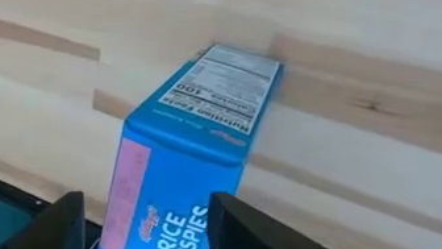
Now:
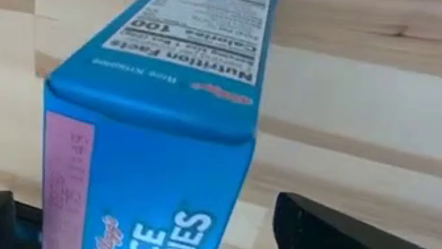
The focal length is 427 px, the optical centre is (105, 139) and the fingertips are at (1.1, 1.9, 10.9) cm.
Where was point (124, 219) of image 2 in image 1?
[161, 208]
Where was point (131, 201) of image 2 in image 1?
[166, 197]
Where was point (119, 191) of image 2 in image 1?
[160, 190]
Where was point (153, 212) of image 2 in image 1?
[179, 205]
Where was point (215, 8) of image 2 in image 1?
[233, 79]
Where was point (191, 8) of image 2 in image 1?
[216, 78]
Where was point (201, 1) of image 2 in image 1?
[225, 73]
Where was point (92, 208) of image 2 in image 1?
[142, 200]
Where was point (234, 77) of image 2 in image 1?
[237, 128]
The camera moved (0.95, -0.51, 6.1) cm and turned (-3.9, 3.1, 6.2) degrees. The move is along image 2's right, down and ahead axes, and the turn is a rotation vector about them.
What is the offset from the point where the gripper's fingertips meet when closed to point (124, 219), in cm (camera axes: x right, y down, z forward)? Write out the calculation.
In image 1: (161, 208)
Lens distortion: small
With the camera's turn undone = (161, 208) rotated by (3.9, -3.1, -6.2) degrees = (143, 173)
Disparity in y = 173 - 219 = -46 px
Pixels from centre = 173 - 139 = 34 px
Depth = (focal length * move down - pixels from centre * move ahead) / disparity = (427 * (-0.51) - 34 * 6.1) / (-46) = (-217.77 - 207.4) / (-46) = -425.17 / (-46) = 9.2 cm
Right of the camera = (x - centre x) * depth / focal length = (124 - 105) * 9.2 / 427 = 0.4 cm
Down from the camera = (y - centre y) * depth / focal length = (219 - 139) * 9.2 / 427 = 1.7 cm
From the fingertips = (right, down, depth) - fingertips = (0.4, 1.7, 9.2) - (1.1, 1.9, 10.9) = (-0.7, -0.2, -1.7) cm
Between the fingers? yes
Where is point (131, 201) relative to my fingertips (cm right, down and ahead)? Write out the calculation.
In image 1: (166, 197)
Lens distortion: small
With the camera's turn undone = (166, 197) rotated by (3.9, -3.1, -6.2) degrees = (147, 162)
Disparity in y = 162 - 201 = -39 px
Pixels from centre = 162 - 139 = 23 px
Depth = (focal length * move down - pixels from centre * move ahead) / disparity = (427 * (-0.51) - 23 * 6.1) / (-39) = (-217.77 - 140.3) / (-39) = -358.07 / (-39) = 9.2 cm
Right of the camera = (x - centre x) * depth / focal length = (131 - 105) * 9.2 / 427 = 0.6 cm
Down from the camera = (y - centre y) * depth / focal length = (201 - 139) * 9.2 / 427 = 1.3 cm
From the fingertips = (right, down, depth) - fingertips = (0.6, 1.3, 9.2) - (1.1, 1.9, 10.9) = (-0.5, -0.6, -1.7) cm
Between the fingers? maybe
